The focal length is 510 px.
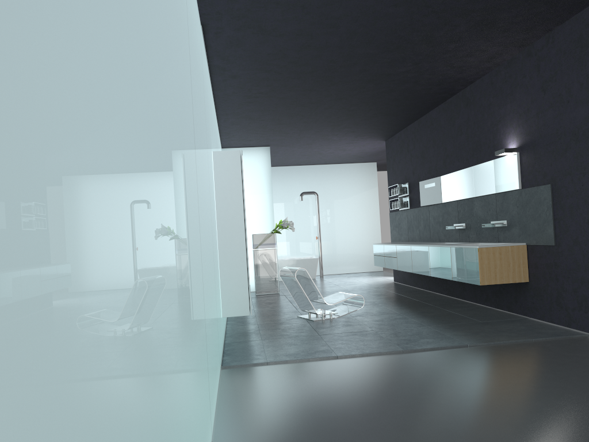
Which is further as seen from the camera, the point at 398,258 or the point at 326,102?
the point at 398,258

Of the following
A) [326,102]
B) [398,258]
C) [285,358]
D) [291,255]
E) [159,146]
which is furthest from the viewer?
[291,255]

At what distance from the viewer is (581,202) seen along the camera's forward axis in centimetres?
612

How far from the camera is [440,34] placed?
251 inches

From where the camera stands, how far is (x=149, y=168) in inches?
61.6

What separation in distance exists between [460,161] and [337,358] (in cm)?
514

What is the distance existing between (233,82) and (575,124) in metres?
4.74

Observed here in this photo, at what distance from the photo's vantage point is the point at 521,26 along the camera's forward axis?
6284mm

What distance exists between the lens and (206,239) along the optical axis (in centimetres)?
428

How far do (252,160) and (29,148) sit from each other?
12.8 m

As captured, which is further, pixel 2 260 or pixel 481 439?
pixel 481 439

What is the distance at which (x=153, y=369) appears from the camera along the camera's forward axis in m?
1.43

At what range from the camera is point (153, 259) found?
1549 millimetres

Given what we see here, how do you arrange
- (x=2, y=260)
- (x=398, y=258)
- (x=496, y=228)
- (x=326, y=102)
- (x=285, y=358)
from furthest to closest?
(x=398, y=258) > (x=326, y=102) > (x=496, y=228) > (x=285, y=358) > (x=2, y=260)

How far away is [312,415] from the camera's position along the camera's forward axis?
3952 mm

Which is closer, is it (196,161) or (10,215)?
(10,215)

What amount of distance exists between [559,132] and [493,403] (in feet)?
13.2

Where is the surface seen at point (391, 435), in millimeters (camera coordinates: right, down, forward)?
(664, 1387, 3472)

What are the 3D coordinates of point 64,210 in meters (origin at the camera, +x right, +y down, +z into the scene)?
(-0.34, -0.03, 0.76)

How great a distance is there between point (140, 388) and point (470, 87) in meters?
8.72

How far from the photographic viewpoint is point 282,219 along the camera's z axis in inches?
679

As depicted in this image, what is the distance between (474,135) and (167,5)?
733cm

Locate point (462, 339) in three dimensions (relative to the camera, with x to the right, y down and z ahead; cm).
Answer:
(205, 131, 620)
